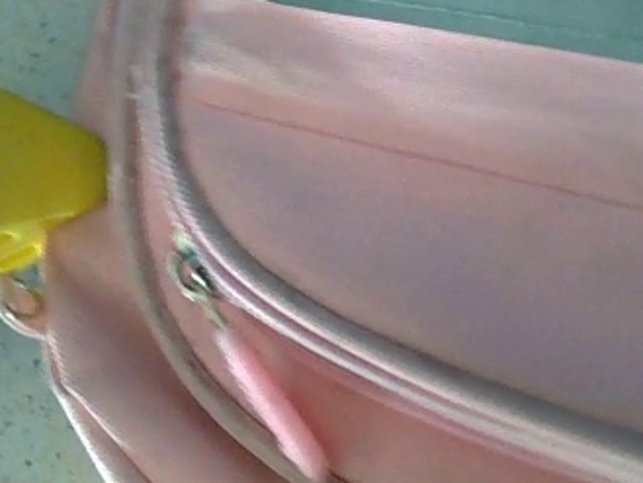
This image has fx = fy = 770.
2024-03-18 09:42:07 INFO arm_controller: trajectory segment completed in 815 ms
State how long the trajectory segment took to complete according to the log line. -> The trajectory segment took 815 ms to complete.
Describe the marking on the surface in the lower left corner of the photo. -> Small dark speckles
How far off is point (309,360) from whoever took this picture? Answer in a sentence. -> Point (309,360) appears at a camera distance of 13.4 centimeters.
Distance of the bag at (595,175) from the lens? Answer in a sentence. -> From the look of it, the bag at (595,175) is 11.7 centimeters from the camera.
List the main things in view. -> Pink bag, zipper with a pull tab, yellow object, metal ring, speckled surface
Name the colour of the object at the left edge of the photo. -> Bright yellow
